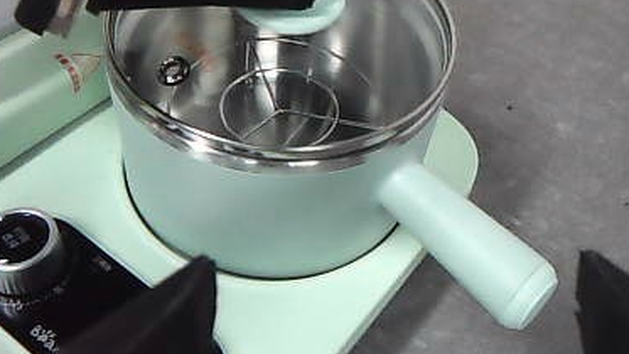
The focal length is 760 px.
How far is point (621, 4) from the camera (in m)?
0.65
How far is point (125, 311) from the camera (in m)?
0.10
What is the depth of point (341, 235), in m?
0.34
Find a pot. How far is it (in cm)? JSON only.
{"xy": [290, 159], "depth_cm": 29.6}
